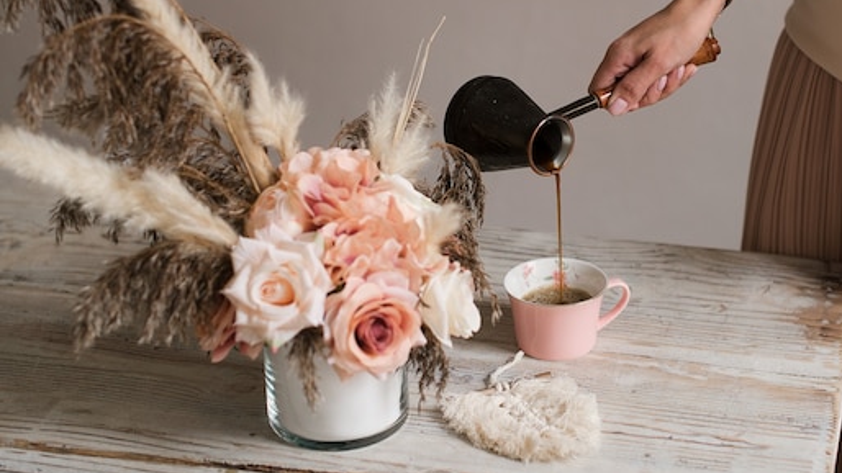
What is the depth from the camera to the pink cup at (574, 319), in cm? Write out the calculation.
Edge pixels: (505, 291), (631, 291)
Physical size parallel to the image plane ≈ 12.8 cm
Size in the image = 631 - 505 = 126 px
Focal length ≈ 1210 px
Distance from the camera = focal length × physical size / size in the image = 1210 × 12.8 / 126 = 122.9 cm
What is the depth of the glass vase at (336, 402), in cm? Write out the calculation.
Edge pixels: (265, 394), (407, 415)
Physical size parallel to the image plane ≈ 12.6 cm
Size in the image = √((407 - 265)² + (415 - 394)²) = 144 px
Distance from the camera = focal length × physical size / size in the image = 1210 × 12.6 / 144 = 105.9 cm
